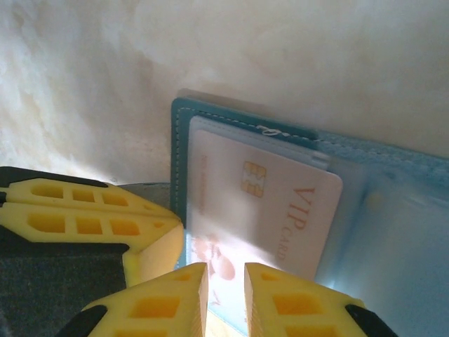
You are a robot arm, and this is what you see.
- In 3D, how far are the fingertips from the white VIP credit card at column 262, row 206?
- I estimate 1.0 inches.
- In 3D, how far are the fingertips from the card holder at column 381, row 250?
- I estimate 1.9 inches.
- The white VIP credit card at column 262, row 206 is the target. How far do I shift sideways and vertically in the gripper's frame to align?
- Move 0.5 inches to the right and 0.8 inches up.
